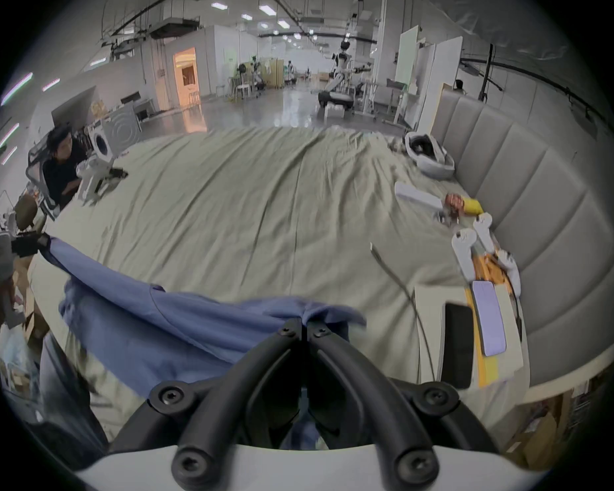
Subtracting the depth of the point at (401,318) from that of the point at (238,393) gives -0.216 m.
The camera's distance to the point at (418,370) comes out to 0.210 m.
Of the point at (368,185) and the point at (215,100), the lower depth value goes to the point at (368,185).
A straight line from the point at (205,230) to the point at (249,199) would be 0.127 m long.
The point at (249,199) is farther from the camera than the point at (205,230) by 0.066 m.
